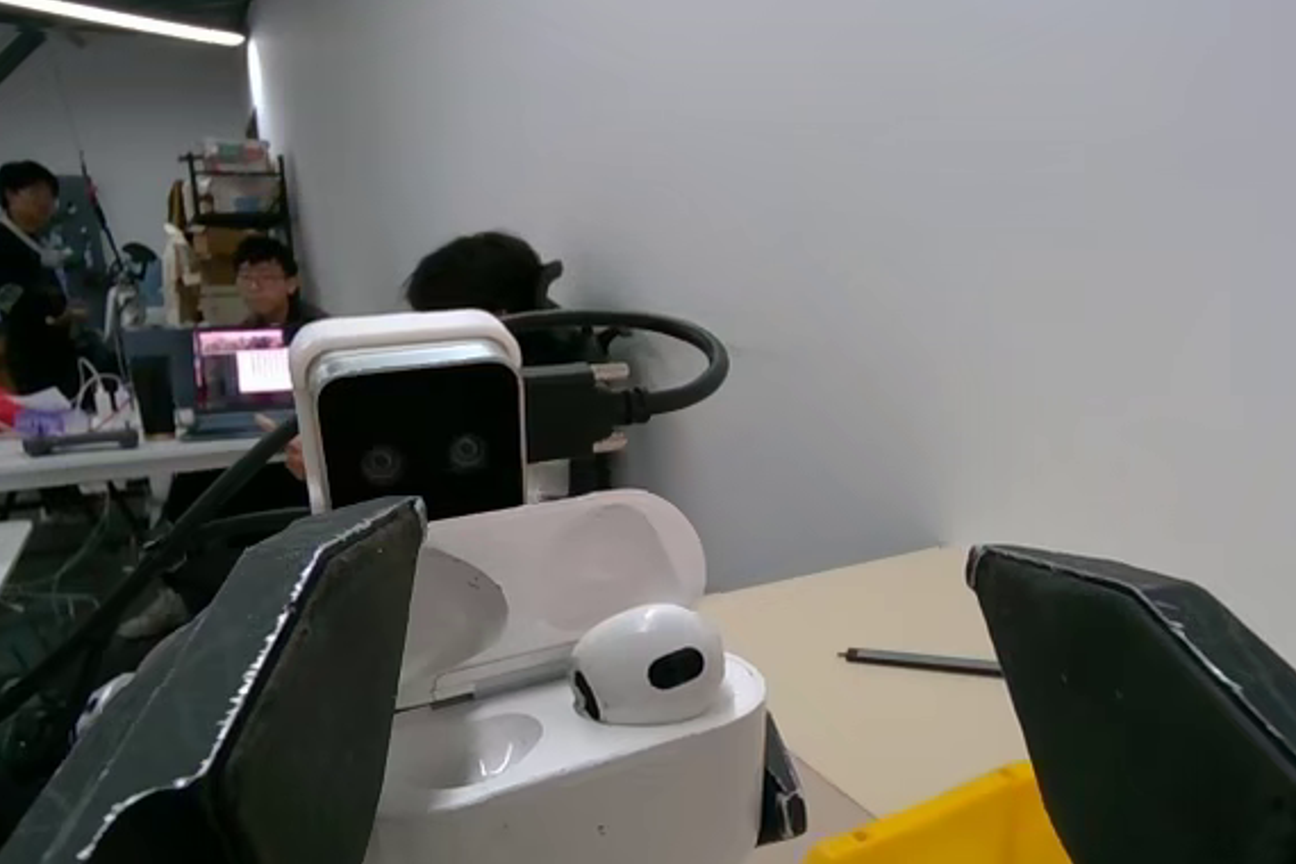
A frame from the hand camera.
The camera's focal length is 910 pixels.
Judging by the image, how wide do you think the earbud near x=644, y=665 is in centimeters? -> 2.3 cm.
